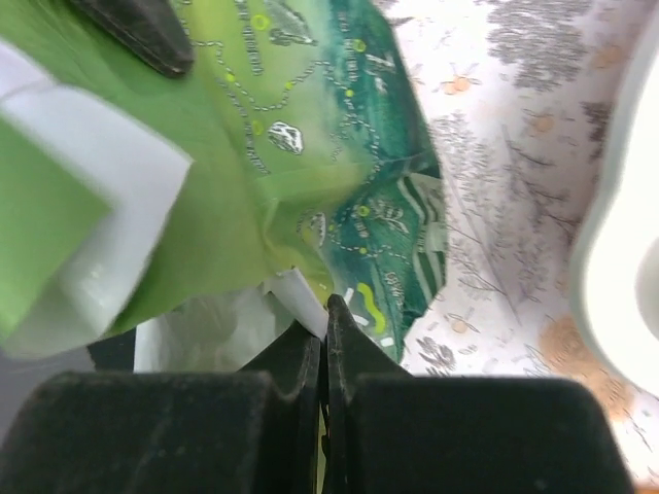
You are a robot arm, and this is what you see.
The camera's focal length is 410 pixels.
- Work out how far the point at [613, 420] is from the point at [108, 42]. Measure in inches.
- 13.6 inches
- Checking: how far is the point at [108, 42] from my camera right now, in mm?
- 83 millimetres
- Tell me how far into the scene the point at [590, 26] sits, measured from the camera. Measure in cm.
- 26.3 centimetres
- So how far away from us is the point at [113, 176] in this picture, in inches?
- 1.9 inches
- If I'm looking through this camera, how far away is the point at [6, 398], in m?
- 0.358 metres
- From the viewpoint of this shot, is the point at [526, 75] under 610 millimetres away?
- Yep
